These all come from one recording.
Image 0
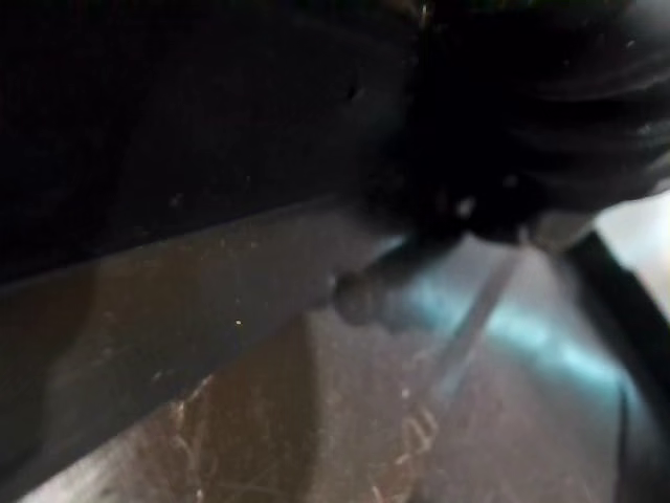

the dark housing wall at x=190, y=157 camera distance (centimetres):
9
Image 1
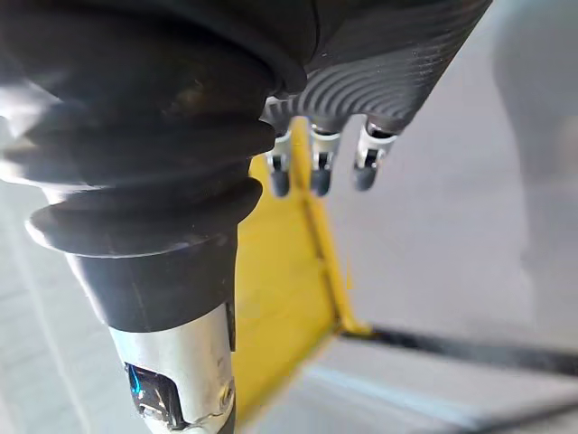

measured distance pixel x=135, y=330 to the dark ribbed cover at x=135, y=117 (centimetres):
5
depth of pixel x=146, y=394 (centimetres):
8
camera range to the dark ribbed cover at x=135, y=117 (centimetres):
4
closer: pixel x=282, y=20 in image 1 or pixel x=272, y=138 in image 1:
pixel x=282, y=20 in image 1
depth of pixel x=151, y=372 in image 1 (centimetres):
8
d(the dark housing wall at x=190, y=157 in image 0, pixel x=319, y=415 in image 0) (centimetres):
8
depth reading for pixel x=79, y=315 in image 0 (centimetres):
7
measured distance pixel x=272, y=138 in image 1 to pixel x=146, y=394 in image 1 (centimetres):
8
